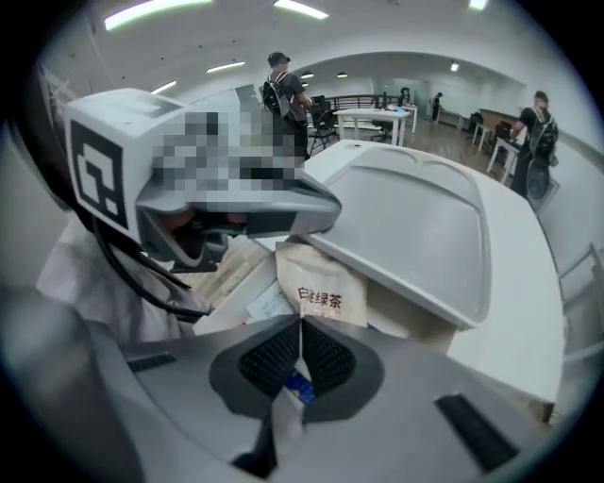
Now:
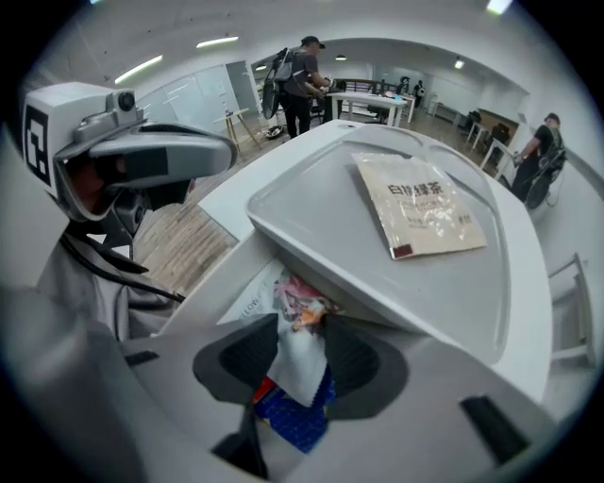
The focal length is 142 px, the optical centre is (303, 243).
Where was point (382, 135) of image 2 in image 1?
[383, 157]
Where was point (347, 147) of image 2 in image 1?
[354, 172]
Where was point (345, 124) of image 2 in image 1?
[352, 144]
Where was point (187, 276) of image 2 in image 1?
[205, 292]
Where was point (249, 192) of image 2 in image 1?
hidden
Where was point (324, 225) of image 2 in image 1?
[342, 236]
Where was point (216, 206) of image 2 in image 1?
hidden
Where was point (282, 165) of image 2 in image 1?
hidden
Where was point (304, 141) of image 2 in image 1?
[315, 164]
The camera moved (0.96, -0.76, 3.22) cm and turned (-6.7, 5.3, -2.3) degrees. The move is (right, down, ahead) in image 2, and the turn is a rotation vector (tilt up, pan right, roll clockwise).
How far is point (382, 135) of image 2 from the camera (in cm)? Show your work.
In image 1: (383, 157)
Lens distortion: too large to triangulate
Depth ≈ 15.0 cm
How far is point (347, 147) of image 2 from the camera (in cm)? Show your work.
In image 1: (354, 172)
Lens distortion: too large to triangulate
Depth ≈ 13.6 cm
